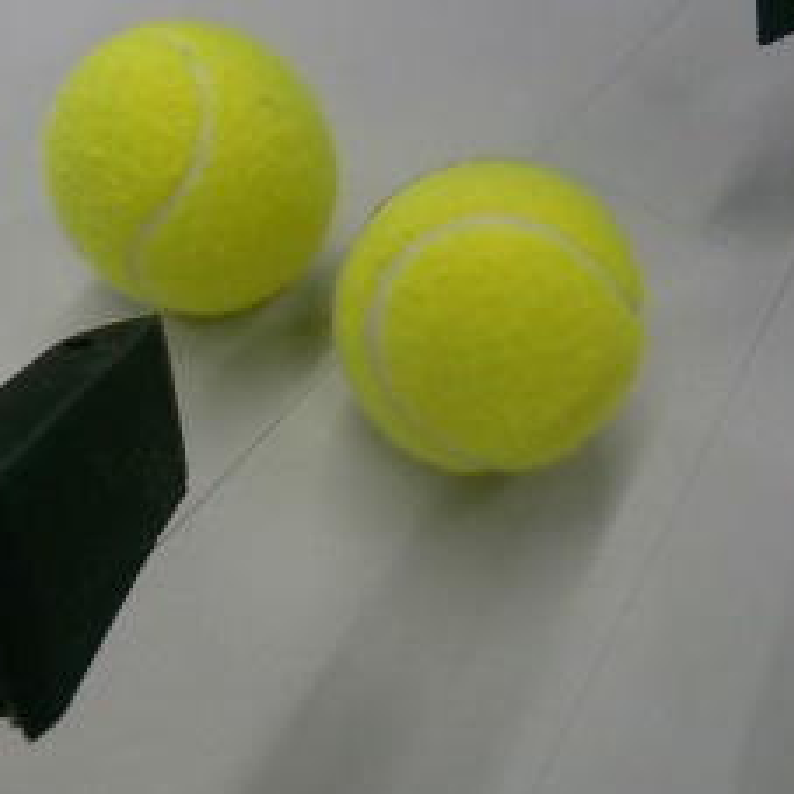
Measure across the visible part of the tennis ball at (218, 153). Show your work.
Real size ≈ 6.2 cm
Endpoints: (65, 230), (315, 105)
Size in the image = sqrt((315 - 65)^2 + (230 - 105)^2) = 280 px
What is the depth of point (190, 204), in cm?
15.5
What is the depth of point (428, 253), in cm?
13.9
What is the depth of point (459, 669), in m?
0.15
